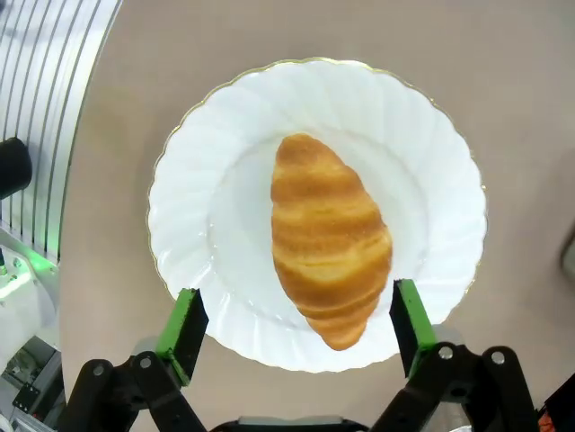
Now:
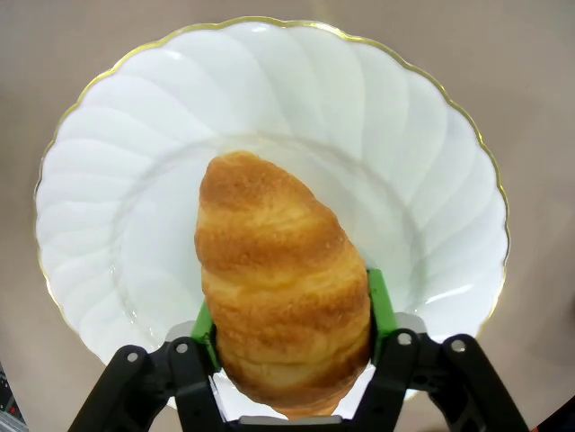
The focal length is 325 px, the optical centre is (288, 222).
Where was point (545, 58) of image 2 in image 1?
[505, 73]
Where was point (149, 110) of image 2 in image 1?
[253, 110]
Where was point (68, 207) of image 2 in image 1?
[182, 174]
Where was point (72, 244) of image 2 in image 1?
[179, 202]
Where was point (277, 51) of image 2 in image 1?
[333, 78]
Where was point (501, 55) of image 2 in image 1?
[471, 74]
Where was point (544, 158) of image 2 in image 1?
[509, 143]
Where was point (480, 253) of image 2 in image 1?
[465, 207]
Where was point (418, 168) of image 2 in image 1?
[417, 148]
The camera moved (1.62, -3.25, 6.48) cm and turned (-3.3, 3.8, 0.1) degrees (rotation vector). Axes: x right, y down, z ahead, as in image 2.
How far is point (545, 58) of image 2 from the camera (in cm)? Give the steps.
Match in image 1: (505, 73)
Lens distortion: too large to triangulate
Depth ≈ 9.0 cm
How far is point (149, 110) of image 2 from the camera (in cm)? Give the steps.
Match in image 1: (253, 110)
Lens distortion: too large to triangulate
Depth ≈ 9.7 cm
